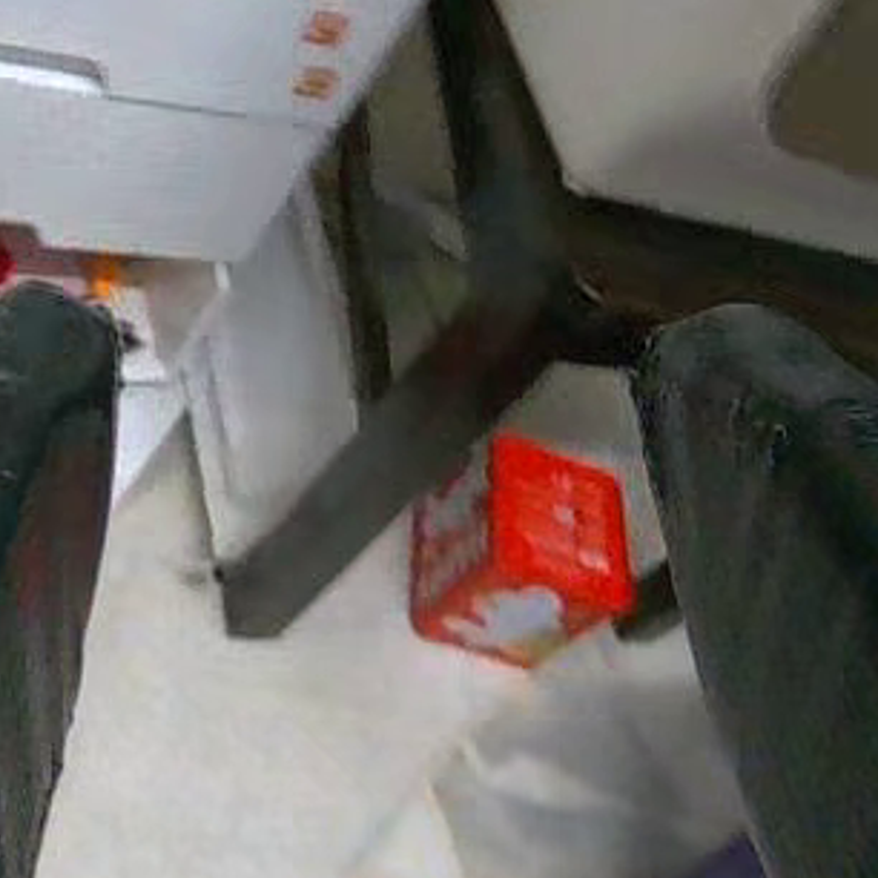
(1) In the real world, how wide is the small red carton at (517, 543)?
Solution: ~0.155 meters
